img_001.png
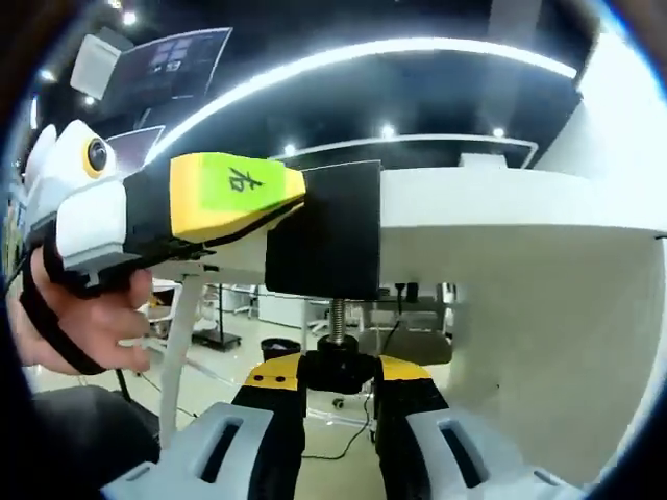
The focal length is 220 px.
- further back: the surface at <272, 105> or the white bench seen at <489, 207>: The surface at <272, 105>.
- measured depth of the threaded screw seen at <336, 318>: 10 centimetres.
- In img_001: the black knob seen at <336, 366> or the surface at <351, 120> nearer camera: The black knob seen at <336, 366>.
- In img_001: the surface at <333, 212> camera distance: 8 centimetres.
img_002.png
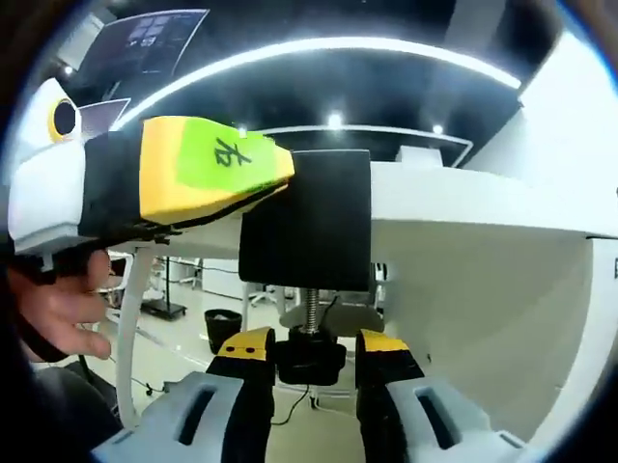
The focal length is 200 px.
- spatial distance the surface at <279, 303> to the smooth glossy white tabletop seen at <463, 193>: 93 centimetres.
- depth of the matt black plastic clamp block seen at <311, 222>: 7 centimetres.
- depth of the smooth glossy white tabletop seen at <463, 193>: 7 centimetres.
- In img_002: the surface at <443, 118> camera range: 255 centimetres.
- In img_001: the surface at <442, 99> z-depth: 219 centimetres.
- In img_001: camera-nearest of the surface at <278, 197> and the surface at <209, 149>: The surface at <278, 197>.
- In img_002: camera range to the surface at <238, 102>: 248 centimetres.
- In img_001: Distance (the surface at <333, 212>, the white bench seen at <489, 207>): 6 centimetres.
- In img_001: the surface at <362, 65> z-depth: 183 centimetres.
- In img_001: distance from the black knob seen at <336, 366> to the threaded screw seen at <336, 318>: 2 centimetres.
